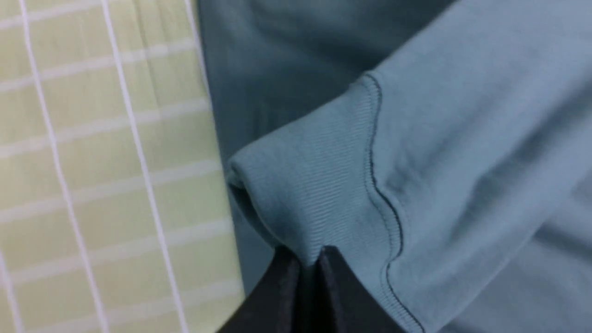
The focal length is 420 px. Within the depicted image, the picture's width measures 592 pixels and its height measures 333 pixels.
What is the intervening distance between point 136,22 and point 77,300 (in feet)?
0.55

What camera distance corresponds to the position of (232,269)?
247 millimetres

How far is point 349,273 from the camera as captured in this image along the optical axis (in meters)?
0.10

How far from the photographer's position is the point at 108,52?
0.25 m

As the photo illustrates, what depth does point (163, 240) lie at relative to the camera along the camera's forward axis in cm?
24.6

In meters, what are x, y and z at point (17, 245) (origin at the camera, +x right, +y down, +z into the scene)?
(-0.165, 0.044, 0.247)

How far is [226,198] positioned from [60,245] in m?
0.10

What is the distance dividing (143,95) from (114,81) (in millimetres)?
19

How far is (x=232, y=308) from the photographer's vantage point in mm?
247

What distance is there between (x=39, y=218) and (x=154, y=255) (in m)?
0.07

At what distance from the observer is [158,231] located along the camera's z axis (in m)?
0.25

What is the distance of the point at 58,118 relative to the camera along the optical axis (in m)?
0.25

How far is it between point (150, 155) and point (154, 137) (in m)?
0.01

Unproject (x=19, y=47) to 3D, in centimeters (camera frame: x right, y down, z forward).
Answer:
(-16.6, -7.4, 25.0)

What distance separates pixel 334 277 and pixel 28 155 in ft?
0.75

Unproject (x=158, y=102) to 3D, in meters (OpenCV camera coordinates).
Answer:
(-0.083, -0.041, 0.249)

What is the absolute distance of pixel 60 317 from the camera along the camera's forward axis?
0.25 m

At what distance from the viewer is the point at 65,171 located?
24.8 centimetres
